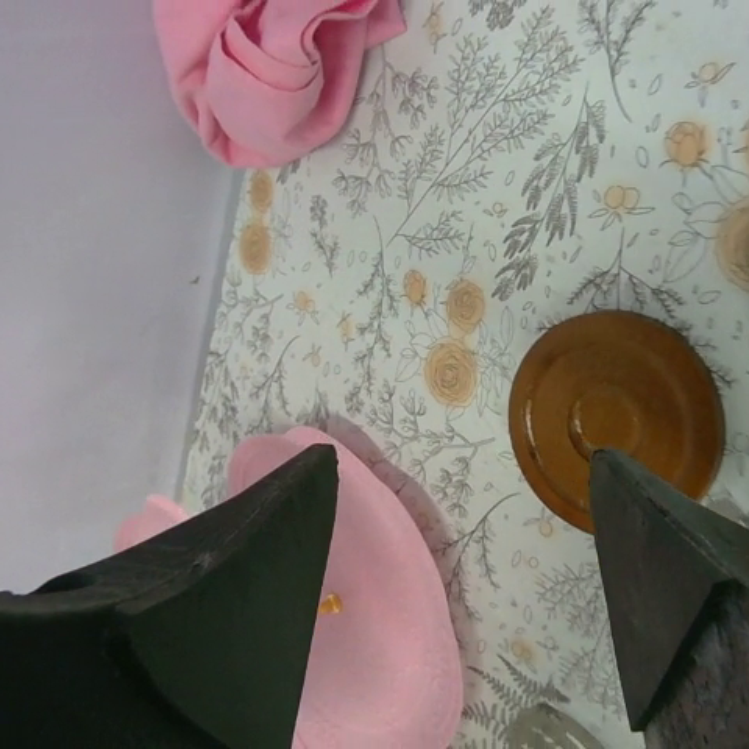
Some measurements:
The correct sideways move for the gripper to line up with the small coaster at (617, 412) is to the right.
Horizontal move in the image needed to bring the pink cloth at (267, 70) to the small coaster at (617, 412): right.
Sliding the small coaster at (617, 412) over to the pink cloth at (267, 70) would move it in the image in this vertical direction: up.
